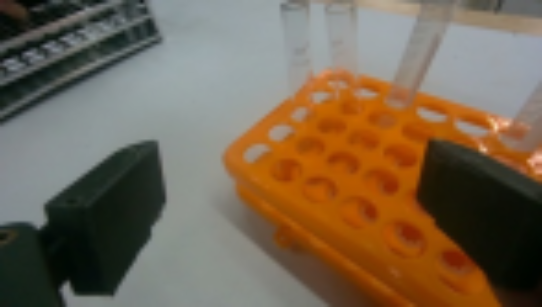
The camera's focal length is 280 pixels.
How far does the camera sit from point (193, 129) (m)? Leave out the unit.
0.269
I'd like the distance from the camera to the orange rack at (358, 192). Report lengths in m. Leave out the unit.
0.139
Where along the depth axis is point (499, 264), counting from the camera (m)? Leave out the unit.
0.065
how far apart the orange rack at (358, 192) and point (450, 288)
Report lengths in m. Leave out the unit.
0.053
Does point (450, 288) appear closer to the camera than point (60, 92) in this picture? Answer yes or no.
yes
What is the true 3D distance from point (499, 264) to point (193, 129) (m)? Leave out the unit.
0.246
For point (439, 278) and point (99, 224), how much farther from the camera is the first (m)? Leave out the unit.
0.045
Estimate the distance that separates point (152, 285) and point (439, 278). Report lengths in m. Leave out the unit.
0.155
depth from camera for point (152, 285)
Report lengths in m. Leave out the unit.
0.170
